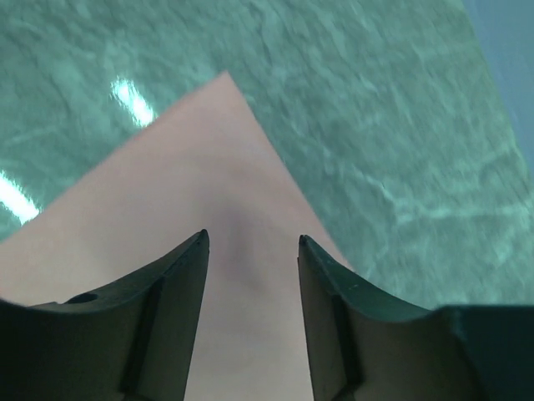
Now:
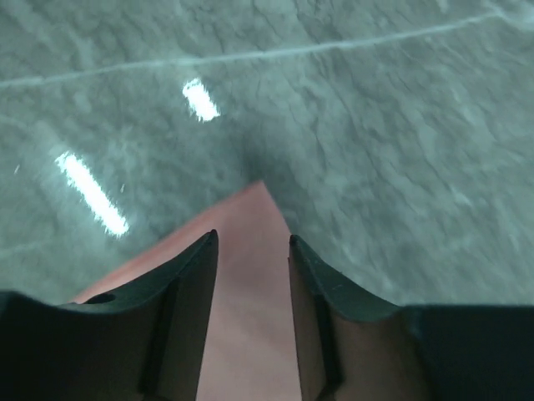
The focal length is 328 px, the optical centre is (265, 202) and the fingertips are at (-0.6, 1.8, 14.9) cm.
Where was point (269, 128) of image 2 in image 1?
[227, 32]
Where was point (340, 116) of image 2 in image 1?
[277, 24]
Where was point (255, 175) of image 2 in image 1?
[221, 67]
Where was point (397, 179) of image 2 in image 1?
[322, 70]
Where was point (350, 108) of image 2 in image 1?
[283, 18]
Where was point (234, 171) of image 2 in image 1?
[205, 65]
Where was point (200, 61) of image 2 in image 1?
out of view
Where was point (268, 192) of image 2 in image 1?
[232, 80]
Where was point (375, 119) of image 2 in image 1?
[302, 26]
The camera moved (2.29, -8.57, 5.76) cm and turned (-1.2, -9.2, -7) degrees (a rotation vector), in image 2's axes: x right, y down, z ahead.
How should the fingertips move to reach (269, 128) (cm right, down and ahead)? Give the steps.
Match in image 1: (227, 32)
Lens distortion: small
With the camera's turn undone = (227, 32) rotated by (1.2, 9.2, 7) degrees = (301, 23)
Parallax in y = 23 - 128 = -105 px
Pixels from centre = 23 - 202 = -179 px
Depth = (focal length × move down - pixels from centre × move ahead) / parallax = (328 × (-8.57) - (-179) × 5.76) / (-105) = (-2810.96 - (-1031.04)) / (-105) = -1779.92 / (-105) = 17.0 cm
Right of the camera = (x - centre x) × depth / focal length = (269 - 265) × 17.0 / 328 = 0.2 cm
Down from the camera = (y - centre y) × depth / focal length = (128 - 202) × 17.0 / 328 = -3.8 cm
From the fingertips = (right, down, depth) - fingertips = (0.2, -3.8, 17.0) - (-0.6, 1.8, 14.9) = (0.8, -5.6, 2.1) cm
Between the fingers? no
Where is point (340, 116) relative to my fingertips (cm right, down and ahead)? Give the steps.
Match in image 1: (277, 24)
Lens distortion: small
With the camera's turn undone = (277, 24) rotated by (1.2, 9.2, 7) degrees = (354, 17)
Parallax in y = 17 - 116 = -99 px
Pixels from centre = 17 - 202 = -185 px
Depth = (focal length × move down - pixels from centre × move ahead) / parallax = (328 × (-8.57) - (-185) × 5.76) / (-99) = (-2810.96 - (-1065.6)) / (-99) = -1745.36 / (-99) = 17.6 cm
Right of the camera = (x - centre x) × depth / focal length = (340 - 265) × 17.6 / 328 = 4.0 cm
Down from the camera = (y - centre y) × depth / focal length = (116 - 202) × 17.6 / 328 = -4.6 cm
From the fingertips = (right, down, depth) - fingertips = (4.0, -4.6, 17.6) - (-0.6, 1.8, 14.9) = (4.6, -6.4, 2.7) cm
Between the fingers? no
